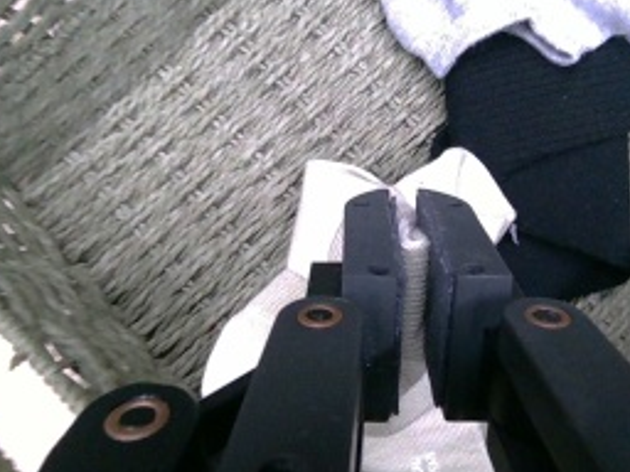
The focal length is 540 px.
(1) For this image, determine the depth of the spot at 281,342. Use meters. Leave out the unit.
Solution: 0.072
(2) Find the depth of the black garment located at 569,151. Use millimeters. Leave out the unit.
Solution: 189
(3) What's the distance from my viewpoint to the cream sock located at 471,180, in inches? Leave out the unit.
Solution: 6.9
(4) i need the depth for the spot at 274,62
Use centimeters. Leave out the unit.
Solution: 21.5
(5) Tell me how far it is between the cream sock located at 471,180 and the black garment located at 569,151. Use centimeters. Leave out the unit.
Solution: 4.6
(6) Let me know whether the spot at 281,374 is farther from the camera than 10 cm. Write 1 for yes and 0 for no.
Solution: 0
